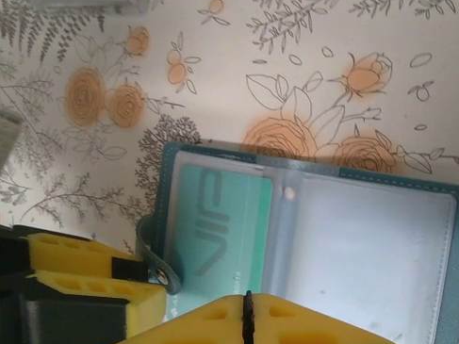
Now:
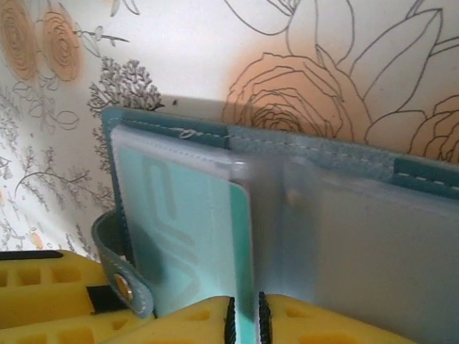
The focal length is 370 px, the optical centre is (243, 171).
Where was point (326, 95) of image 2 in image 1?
[297, 137]
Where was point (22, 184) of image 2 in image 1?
[36, 207]
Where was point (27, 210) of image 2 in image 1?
hidden
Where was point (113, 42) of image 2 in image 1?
[173, 106]
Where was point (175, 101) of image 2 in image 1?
[210, 140]
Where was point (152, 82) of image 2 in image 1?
[196, 129]
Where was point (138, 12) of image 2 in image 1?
[196, 92]
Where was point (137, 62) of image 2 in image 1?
[188, 118]
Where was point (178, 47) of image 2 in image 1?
[219, 112]
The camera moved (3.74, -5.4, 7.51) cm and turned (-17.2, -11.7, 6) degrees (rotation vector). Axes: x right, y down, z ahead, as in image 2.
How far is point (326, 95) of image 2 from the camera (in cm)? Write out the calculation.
Match in image 1: (297, 137)
Lens distortion: small
Without the rotation = (297, 137) rotated by (17.2, 11.7, -6) degrees = (375, 2)
Disparity in y = 2 - 95 = -93 px
Pixels from centre = 2 - 171 = -169 px
Depth = (focal length × move down - pixels from centre × move ahead) / disparity = (370 × (-5.4) - (-169) × 7.51) / (-93) = (-1998 - (-1269.19)) / (-93) = -728.81 / (-93) = 7.8 cm
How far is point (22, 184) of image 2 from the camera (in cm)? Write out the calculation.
Match in image 1: (36, 207)
Lens distortion: small
Without the rotation = (36, 207) rotated by (17.2, 11.7, -6) degrees = (124, 113)
Disparity in x = 124 - 22 = 102 px
Pixels from centre = 124 - 243 = -119 px
Depth = (focal length × move right - pixels from centre × move ahead) / disparity = (370 × 3.74 - (-119) × 7.51) / 102 = (1383.8 - (-893.69)) / 102 = 2277.49 / 102 = 22.3 cm
